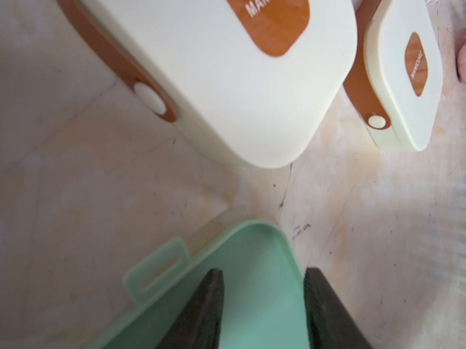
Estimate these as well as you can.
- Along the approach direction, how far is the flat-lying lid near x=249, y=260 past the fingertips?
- 1.2 cm.
